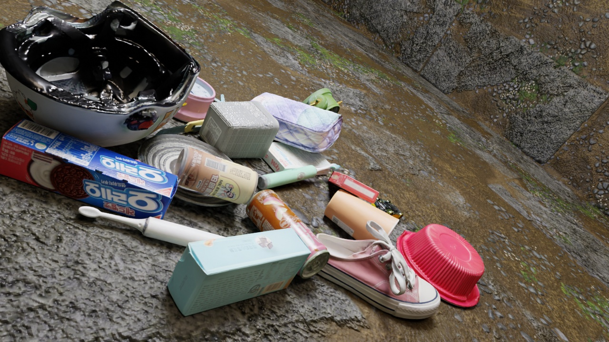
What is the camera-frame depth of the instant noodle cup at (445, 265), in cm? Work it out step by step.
Edge pixels: (405, 230), (478, 302)
True size parallel to the image plane ≈ 20.1 cm
Apparent size = √((478 − 405)² + (302 − 230)²) = 103 px
Focal length ≈ 440 px
Depth = focal length × true size ÷ apparent size = 440 × 20.1 ÷ 103 = 85.9 cm
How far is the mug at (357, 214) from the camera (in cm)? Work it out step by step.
Edge pixels: (329, 201), (389, 234)
True size parallel to the image plane ≈ 12.7 cm
Apparent size = √((389 − 329)² + (234 − 201)²) = 68 px
Depth = focal length × true size ÷ apparent size = 440 × 12.7 ÷ 68 = 82.2 cm
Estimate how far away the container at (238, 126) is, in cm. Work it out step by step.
Edge pixels: (199, 129), (278, 129)
True size parallel to the image plane ≈ 15.0 cm
Apparent size = 278 − 199 = 79 px
Depth = focal length × true size ÷ apparent size = 440 × 15.0 ÷ 79 = 83.5 cm
